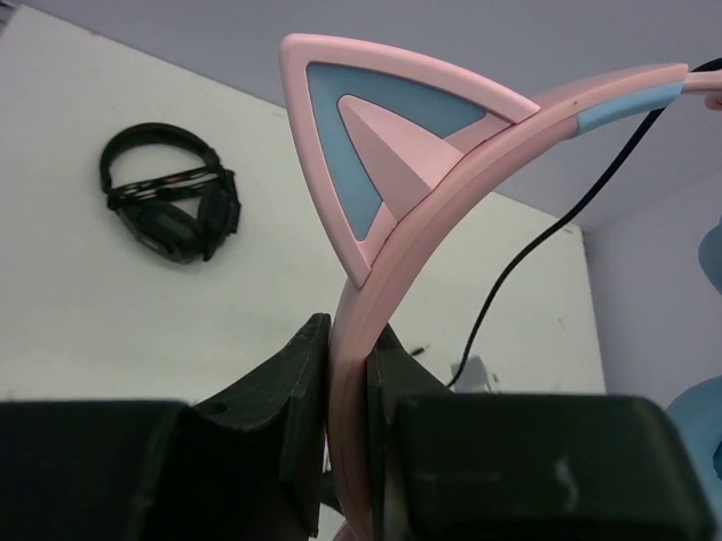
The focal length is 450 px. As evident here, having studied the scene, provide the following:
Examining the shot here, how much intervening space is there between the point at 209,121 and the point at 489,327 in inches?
22.62

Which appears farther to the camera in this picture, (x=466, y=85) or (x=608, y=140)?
(x=608, y=140)

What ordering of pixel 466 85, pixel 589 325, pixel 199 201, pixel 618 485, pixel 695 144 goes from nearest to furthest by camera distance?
pixel 618 485, pixel 466 85, pixel 199 201, pixel 695 144, pixel 589 325

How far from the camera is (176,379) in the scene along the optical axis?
0.536m

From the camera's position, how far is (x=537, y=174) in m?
0.885

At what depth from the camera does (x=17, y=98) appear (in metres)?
0.573

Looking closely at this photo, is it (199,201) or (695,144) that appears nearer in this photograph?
(199,201)

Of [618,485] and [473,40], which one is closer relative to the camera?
[618,485]

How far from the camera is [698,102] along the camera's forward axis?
0.704 metres

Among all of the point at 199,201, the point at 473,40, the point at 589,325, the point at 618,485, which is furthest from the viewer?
the point at 589,325

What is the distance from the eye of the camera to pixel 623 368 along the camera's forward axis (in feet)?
2.942

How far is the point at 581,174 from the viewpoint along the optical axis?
34.50 inches

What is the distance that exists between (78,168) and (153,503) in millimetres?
661

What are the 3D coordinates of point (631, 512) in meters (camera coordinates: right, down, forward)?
(0.018, 0.016, 0.029)

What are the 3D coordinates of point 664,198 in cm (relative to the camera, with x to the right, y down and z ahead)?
(63.2, -15.0, 91.7)

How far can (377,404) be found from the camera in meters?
0.077

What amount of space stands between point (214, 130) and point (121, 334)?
337 mm

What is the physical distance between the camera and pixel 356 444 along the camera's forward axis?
10.7 cm

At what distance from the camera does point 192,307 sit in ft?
1.886

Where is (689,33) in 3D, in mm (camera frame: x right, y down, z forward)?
(451, -325, 606)

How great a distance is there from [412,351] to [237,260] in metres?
0.299

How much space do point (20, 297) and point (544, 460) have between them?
0.608 meters

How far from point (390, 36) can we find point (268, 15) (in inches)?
6.87
